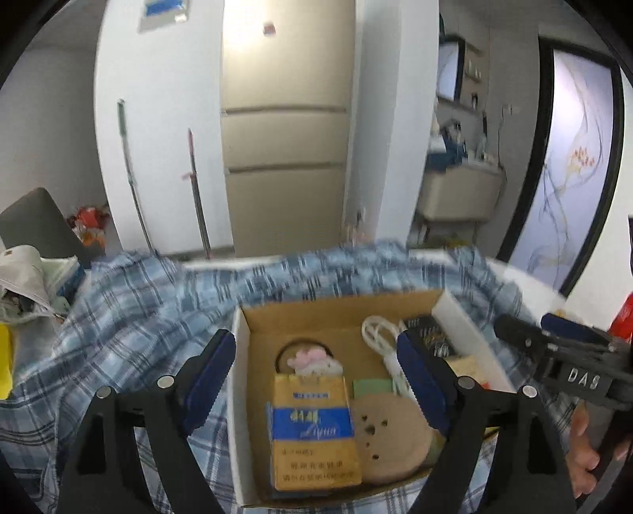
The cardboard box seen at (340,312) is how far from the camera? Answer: about 10 inches
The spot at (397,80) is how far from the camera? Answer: about 34 inches
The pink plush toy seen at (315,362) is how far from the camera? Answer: about 8 inches
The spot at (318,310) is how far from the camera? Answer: about 10 inches
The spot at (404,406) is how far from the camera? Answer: about 7 inches
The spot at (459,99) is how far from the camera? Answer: about 52 inches
